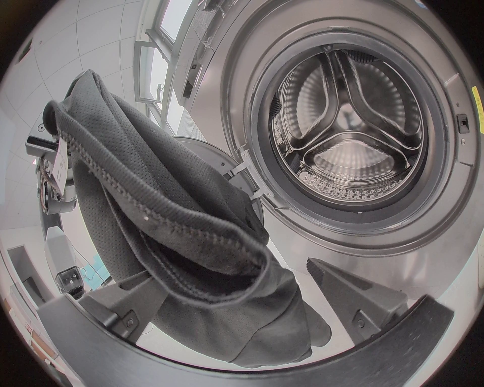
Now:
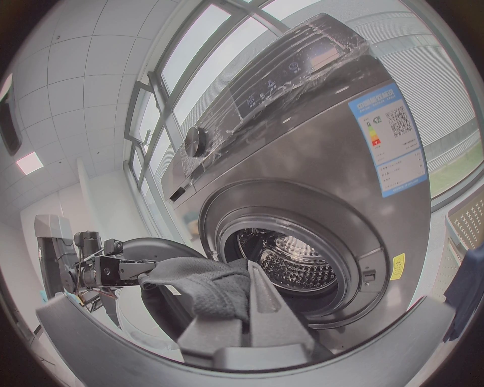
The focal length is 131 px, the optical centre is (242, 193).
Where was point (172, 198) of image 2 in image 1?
[185, 94]
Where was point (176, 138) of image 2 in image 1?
hidden
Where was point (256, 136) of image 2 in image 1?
out of view
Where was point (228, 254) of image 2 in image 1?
[263, 142]
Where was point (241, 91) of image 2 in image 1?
out of view
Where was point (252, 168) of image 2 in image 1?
out of view
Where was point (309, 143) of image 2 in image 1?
out of view
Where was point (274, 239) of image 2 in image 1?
[314, 157]
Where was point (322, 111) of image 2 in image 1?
out of view
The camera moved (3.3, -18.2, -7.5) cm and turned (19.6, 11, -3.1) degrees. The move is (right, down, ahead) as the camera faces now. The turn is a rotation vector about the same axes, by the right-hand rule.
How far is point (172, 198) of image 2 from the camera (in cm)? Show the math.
In image 1: (185, 94)
Lens distortion: too large to triangulate
Depth ≈ 38.7 cm
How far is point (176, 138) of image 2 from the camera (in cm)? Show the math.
In image 1: hidden, so can't triangulate
Depth ≈ 137.8 cm
